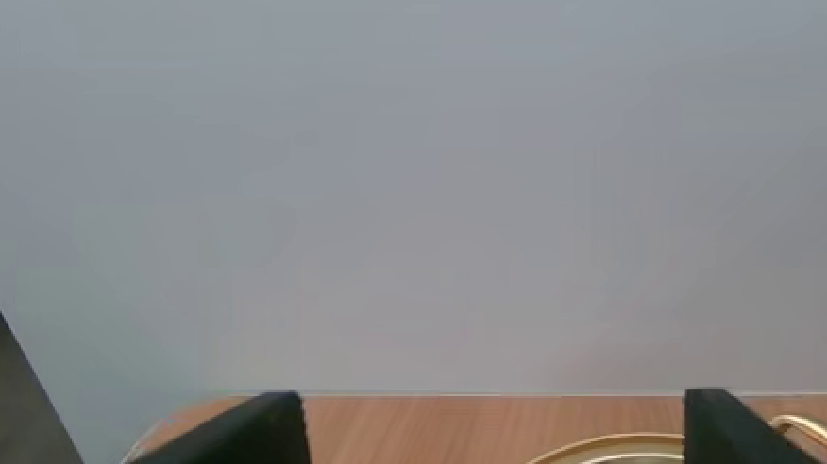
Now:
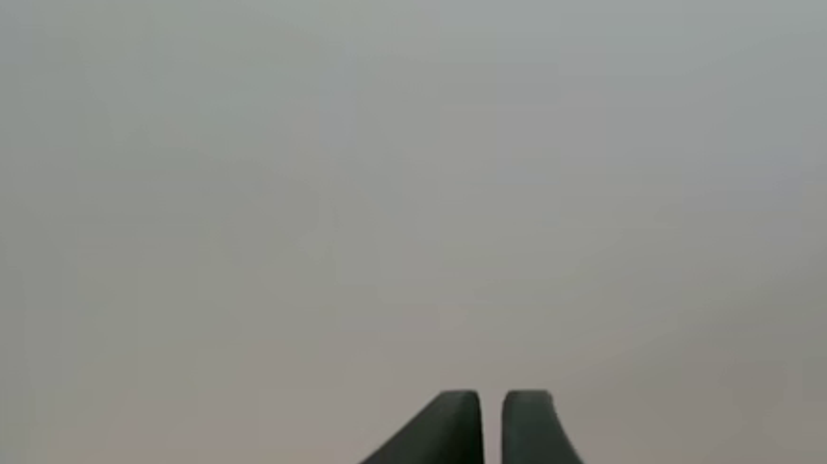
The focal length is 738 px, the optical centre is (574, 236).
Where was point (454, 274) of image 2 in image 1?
[571, 161]
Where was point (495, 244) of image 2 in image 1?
[609, 125]
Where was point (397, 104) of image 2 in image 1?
out of view
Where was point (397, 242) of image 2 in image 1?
[508, 137]
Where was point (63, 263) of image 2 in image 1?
[203, 199]
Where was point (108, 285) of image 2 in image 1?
[247, 215]
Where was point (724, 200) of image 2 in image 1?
out of view
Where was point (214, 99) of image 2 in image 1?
[300, 19]
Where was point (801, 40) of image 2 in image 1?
out of view
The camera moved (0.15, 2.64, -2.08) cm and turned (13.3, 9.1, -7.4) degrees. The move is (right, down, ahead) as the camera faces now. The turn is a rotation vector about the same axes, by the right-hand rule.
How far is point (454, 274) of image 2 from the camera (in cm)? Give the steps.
In image 1: (571, 161)
Lens distortion: small
Corrected for the turn = (571, 161) rotated by (-13.3, -9.1, 7.4) degrees = (451, 326)
Parallax in y = 326 − 274 = 52 px
Pixels from centre = 326 − 236 = 90 px
Depth = (focal length × move down − pixels from centre × move ahead) / parallax = (738 × 2.64 − 90 × (-2.08)) / 52 = (1948.32 − (-187.2)) / 52 = 2135.52 / 52 = 41.1 cm
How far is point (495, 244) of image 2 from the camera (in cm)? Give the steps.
In image 1: (609, 125)
Lens distortion: small
Corrected for the turn = (609, 125) rotated by (-13.3, -9.1, 7.4) degrees = (494, 295)
Parallax in y = 295 − 244 = 51 px
Pixels from centre = 295 − 236 = 59 px
Depth = (focal length × move down − pixels from centre × move ahead) / parallax = (738 × 2.64 − 59 × (-2.08)) / 51 = (1948.32 − (-122.72)) / 51 = 2071.04 / 51 = 40.6 cm
